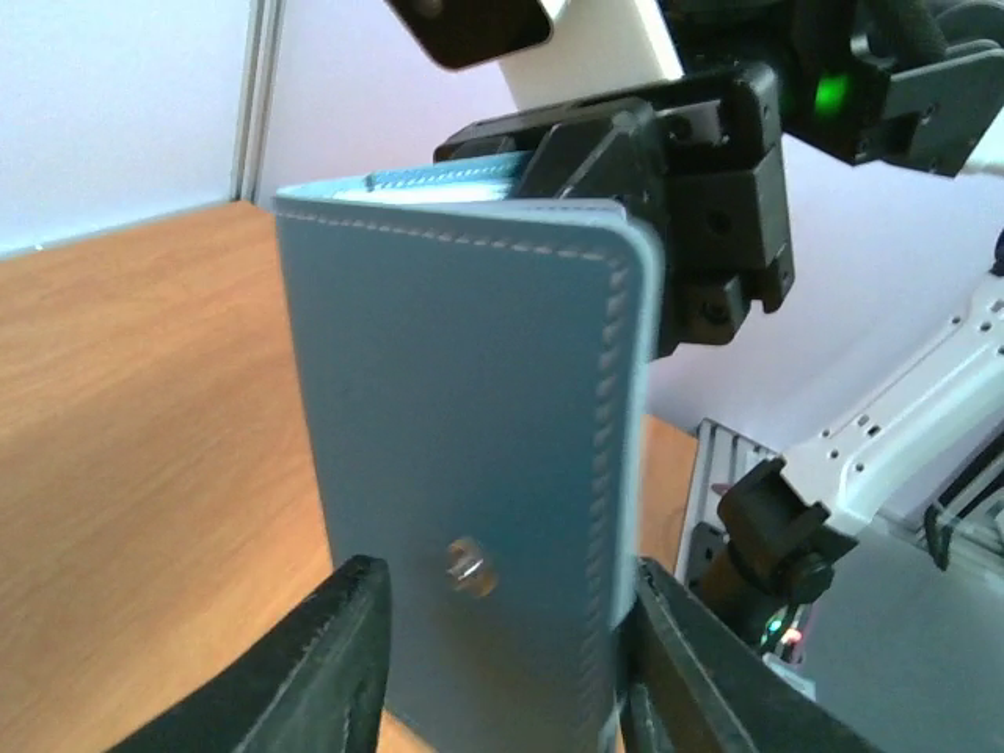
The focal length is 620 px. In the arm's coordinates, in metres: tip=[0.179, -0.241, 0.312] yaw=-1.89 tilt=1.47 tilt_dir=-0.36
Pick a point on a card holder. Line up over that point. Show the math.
Card holder: at (472, 322)
Spot straight below the gripper: (501, 589)
Gap right in the picture ≈ -0.017 m
Gap up in the picture ≈ 0.008 m
Picture right, in the arm's axes = (cos(yaw), sin(yaw)) = (cos(-1.89), sin(-1.89)) = (-0.314, -0.949)
Picture up, in the arm's axes = (-sin(yaw), cos(yaw)) = (0.949, -0.314)
Move = gap right · picture right + gap up · picture up = -0.017 · (-0.314, -0.949) + 0.008 · (0.949, -0.314) = (0.013, 0.014) m
New position = tip + move = (0.179, -0.241) + (0.013, 0.014) = (0.192, -0.227) m
Length of the move = √(0.013² + 0.014²) = 0.019 m
Lined up to begin with (within 0.02 m)? 0.019 < 0.02, so yes
